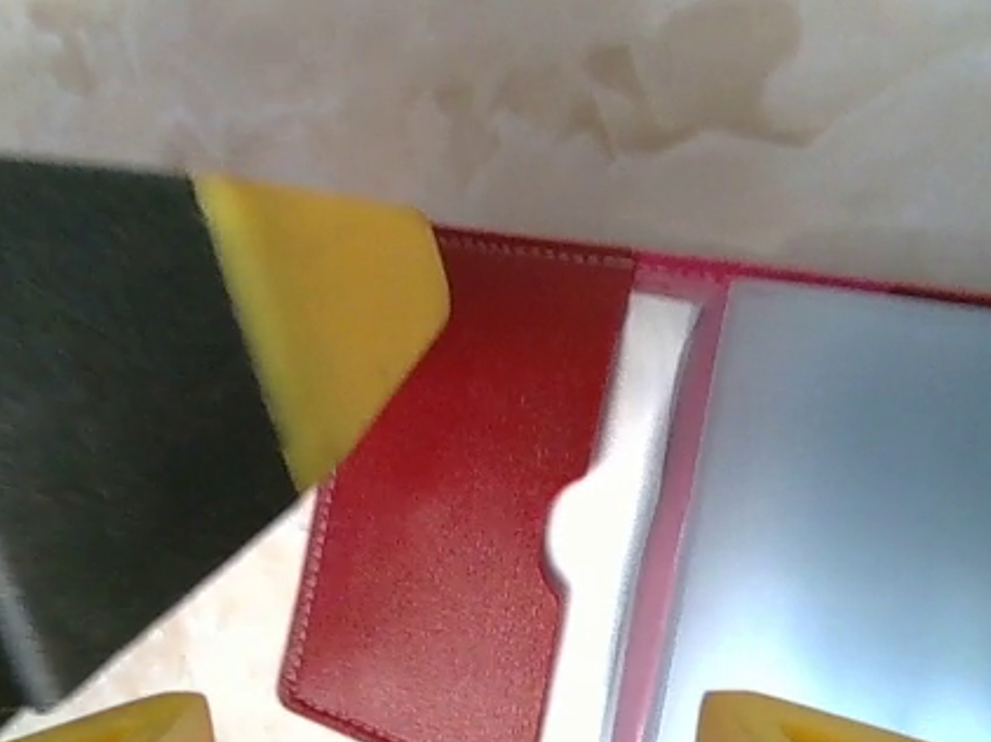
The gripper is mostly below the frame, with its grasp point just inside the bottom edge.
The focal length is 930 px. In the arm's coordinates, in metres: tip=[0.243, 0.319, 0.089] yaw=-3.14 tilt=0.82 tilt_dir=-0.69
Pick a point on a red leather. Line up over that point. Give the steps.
Red leather: pixel (430, 606)
Going straight down, the gripper lands at: (748, 611)
Error right in the picture: about -0.058 m
Error up in the picture: about -0.004 m
Picture right, in the arm's axes = (cos(yaw), sin(yaw)) = (cos(-3.14), sin(-3.14)) = (-1.000, -0.002)
Picture up, in the arm's axes = (-sin(yaw), cos(yaw)) = (0.002, -1.000)
Move = error right * picture right + error up * picture up = -0.058 * (-1.000, -0.002) + (-0.004) * (0.002, -1.000) = (0.058, 0.004) m
Target = tip + move = (0.243, 0.319) + (0.058, 0.004) = (0.301, 0.323) m
Distance to move = sqrt(0.058^2 + 0.004^2) = 0.058 m
Lined up before the move (within 0.02 m)? 0.058 >= 0.02, so no
